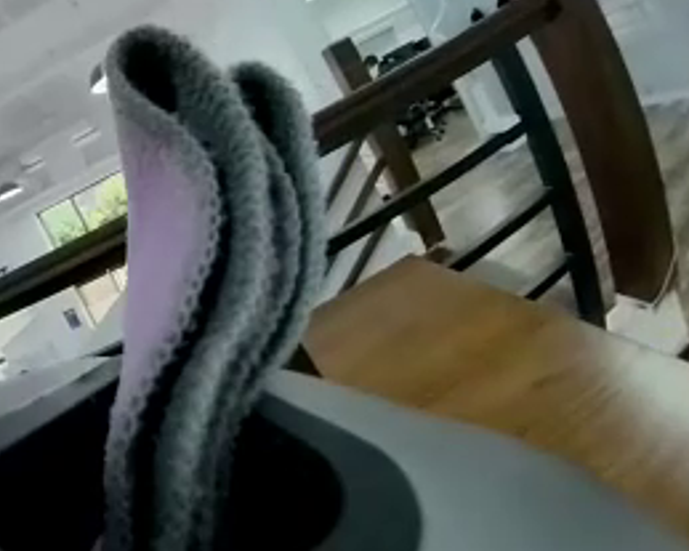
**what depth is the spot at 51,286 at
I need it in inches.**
24.4 in

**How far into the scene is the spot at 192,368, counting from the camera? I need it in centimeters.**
7.5 cm

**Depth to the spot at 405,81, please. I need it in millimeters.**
793 mm

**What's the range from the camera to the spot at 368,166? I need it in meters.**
2.473 m

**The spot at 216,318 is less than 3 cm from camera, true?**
No

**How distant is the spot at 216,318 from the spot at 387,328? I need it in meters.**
0.532 m

